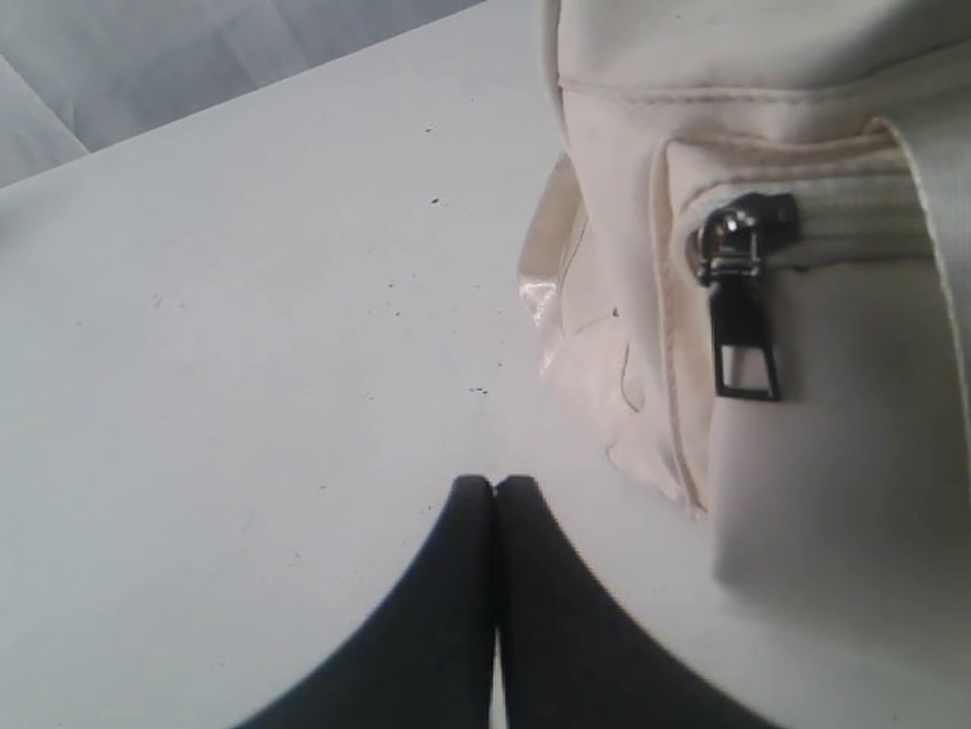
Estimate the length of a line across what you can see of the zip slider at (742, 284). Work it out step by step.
True size ≈ 2.9 cm
Endpoints: (731, 396), (752, 192)
Apparent size = √((752 − 731)² + (396 − 192)²) = 205 px
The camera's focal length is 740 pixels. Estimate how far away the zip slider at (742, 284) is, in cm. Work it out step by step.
Distance from the camera = focal length × true size / apparent size = 740 × 2.9 / 205 = 10.5 cm
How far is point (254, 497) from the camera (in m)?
0.286
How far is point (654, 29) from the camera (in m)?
0.124
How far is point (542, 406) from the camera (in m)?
0.268
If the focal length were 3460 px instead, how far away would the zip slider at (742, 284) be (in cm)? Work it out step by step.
Distance from the camera = focal length × true size / apparent size = 3460 × 2.9 / 205 = 48.9 cm
